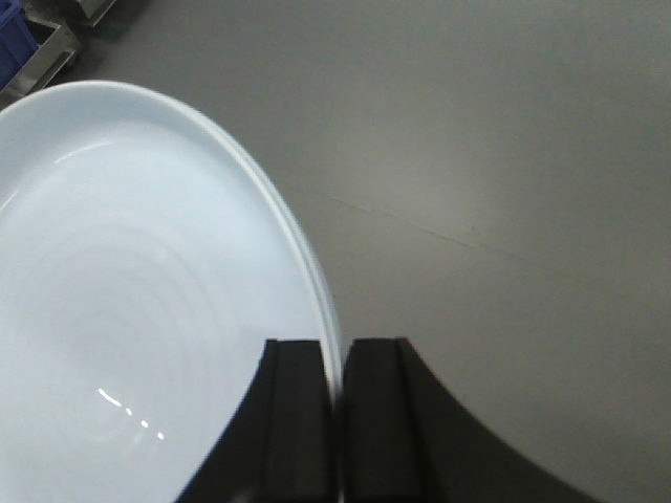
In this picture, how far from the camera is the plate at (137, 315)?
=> around 6.0 in
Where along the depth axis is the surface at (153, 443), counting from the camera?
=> around 5.7 in
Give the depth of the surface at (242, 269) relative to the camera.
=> around 5.5 in
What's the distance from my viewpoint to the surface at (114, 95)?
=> around 5.8 in
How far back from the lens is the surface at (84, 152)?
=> around 6.2 in
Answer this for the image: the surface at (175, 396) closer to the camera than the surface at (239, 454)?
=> no
